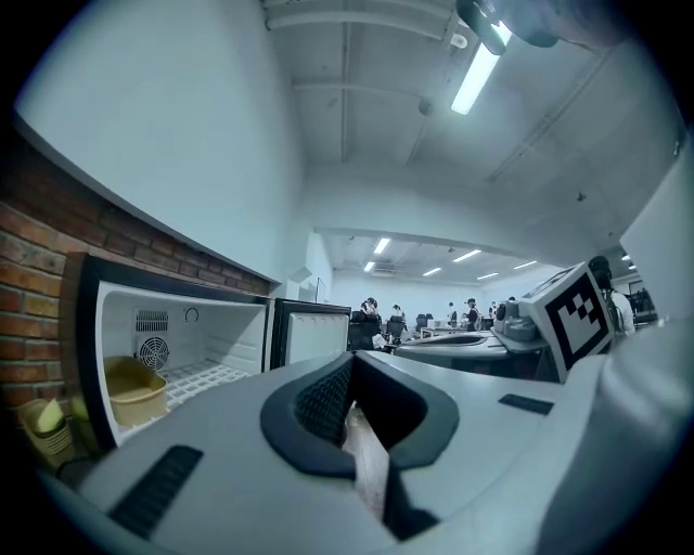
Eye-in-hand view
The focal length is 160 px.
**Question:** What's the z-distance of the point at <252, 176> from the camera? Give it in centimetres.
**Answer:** Approximately 88.5 centimetres.

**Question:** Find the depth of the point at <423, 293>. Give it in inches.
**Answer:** The depth is 167.7 inches.

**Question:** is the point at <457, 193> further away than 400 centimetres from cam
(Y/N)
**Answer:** N

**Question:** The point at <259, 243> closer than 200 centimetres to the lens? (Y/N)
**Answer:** Y

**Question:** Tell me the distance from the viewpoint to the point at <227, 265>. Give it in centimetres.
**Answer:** I'd say 93.1 centimetres.

